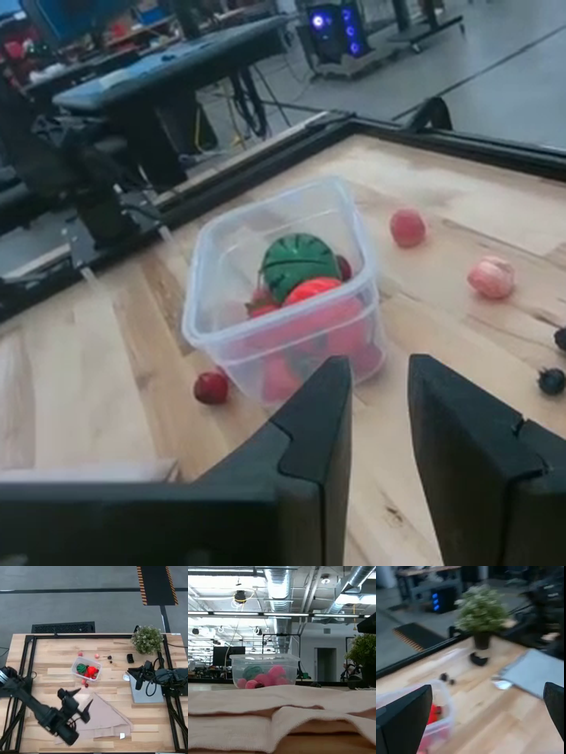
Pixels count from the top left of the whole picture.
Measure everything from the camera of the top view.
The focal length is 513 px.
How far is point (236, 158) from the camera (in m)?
0.799
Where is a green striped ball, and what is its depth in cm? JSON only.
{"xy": [296, 258], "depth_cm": 37.9}
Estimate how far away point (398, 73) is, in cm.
414.7
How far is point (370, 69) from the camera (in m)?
4.509
